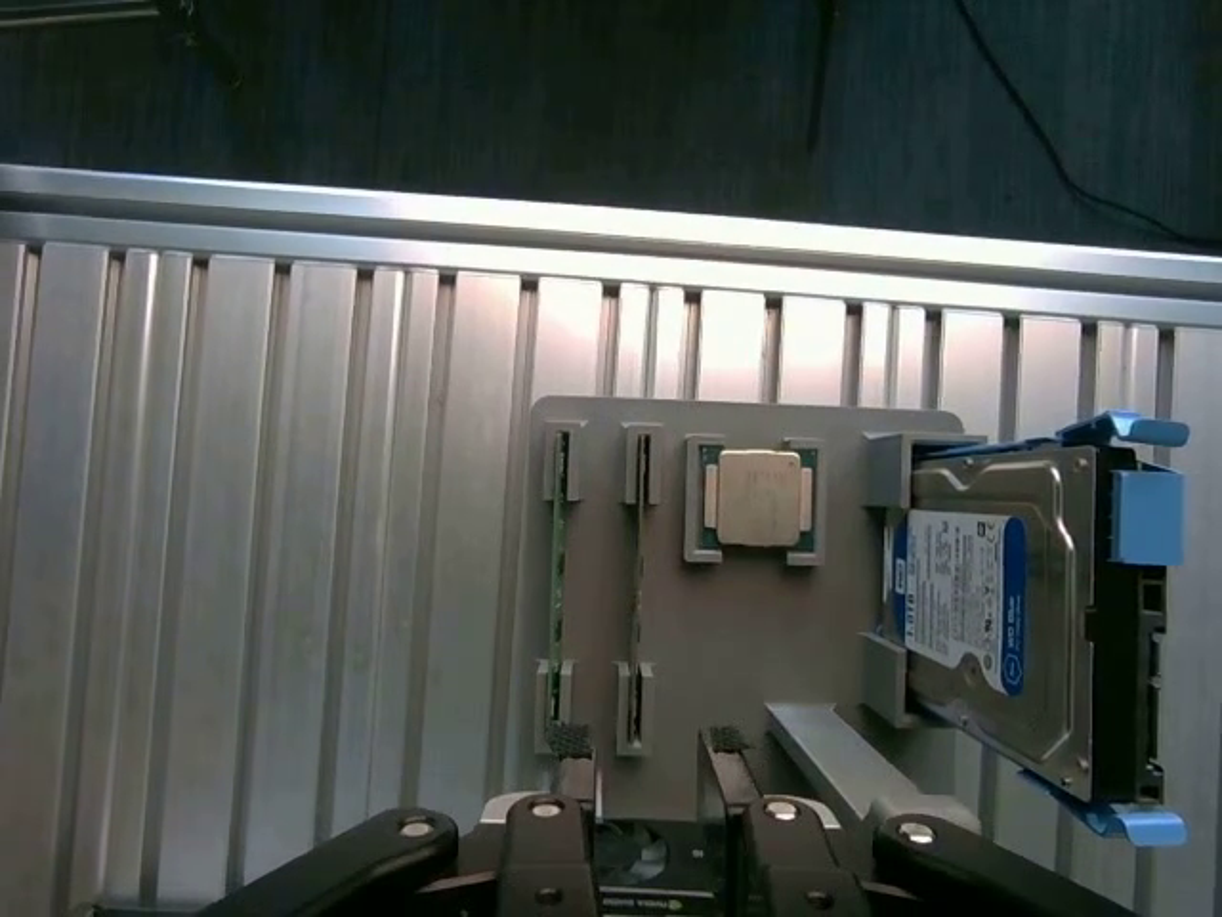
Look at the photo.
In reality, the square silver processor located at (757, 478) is 3.8cm wide.
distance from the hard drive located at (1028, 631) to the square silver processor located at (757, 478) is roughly 13.3cm
